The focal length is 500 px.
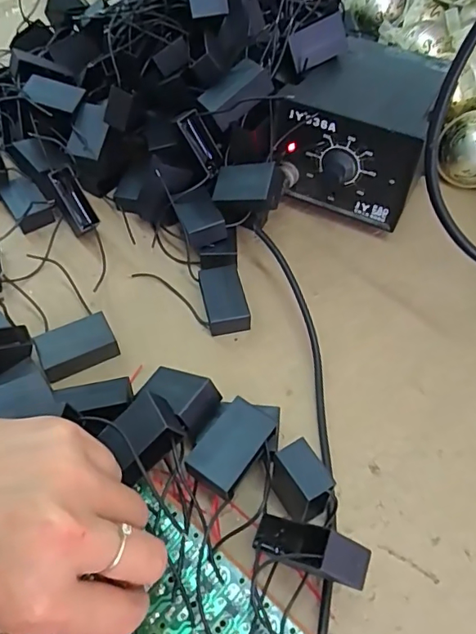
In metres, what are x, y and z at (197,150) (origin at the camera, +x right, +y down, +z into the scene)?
(-0.031, -0.127, 0.378)

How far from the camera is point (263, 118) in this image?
372 millimetres

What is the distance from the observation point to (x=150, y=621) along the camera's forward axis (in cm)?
23.7

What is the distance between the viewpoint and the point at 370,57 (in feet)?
1.359

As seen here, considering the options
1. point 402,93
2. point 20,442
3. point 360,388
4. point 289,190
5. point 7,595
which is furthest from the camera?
point 289,190

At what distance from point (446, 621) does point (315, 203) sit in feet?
0.975

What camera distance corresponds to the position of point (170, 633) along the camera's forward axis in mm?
235

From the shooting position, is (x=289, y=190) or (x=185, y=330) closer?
(x=185, y=330)

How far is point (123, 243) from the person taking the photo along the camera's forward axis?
399 mm

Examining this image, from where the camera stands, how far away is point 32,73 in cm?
41.7

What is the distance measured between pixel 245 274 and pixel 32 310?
160mm

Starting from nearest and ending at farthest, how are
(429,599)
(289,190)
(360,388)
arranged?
(429,599), (360,388), (289,190)

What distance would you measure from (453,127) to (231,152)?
0.645ft

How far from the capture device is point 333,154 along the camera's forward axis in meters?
0.373

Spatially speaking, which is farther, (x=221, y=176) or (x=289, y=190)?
(x=289, y=190)

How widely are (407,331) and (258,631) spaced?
0.214 metres

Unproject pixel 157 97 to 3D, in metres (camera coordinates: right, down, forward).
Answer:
(-0.065, -0.178, 0.403)

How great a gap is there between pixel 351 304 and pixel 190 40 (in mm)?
244

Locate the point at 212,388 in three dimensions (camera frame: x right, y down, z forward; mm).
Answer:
(-15, 41, 288)

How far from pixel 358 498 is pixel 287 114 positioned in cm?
27.1

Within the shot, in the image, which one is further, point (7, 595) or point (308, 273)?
point (308, 273)

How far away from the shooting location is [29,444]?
0.189 metres

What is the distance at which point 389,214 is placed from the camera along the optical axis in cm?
38.5
